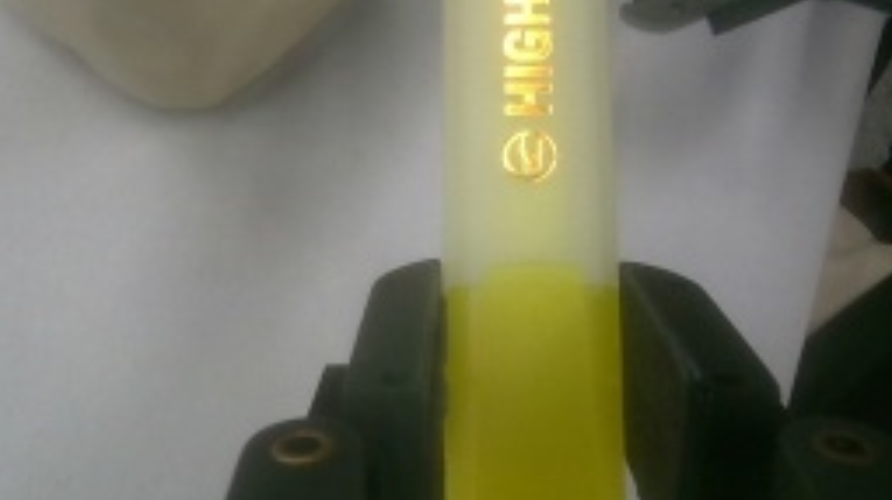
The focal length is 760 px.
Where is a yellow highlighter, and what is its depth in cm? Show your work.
Position in the image: (533, 428)
Endpoints: (446, 227), (613, 227)
Apparent size = 613 - 446 = 167 px
Physical size ~ 2.1 cm
Depth = focal length * physical size / apparent size = 760 * 2.1 / 167 = 9.6 cm
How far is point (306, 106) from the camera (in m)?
0.190
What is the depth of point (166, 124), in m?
0.183
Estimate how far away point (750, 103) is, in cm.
21.2
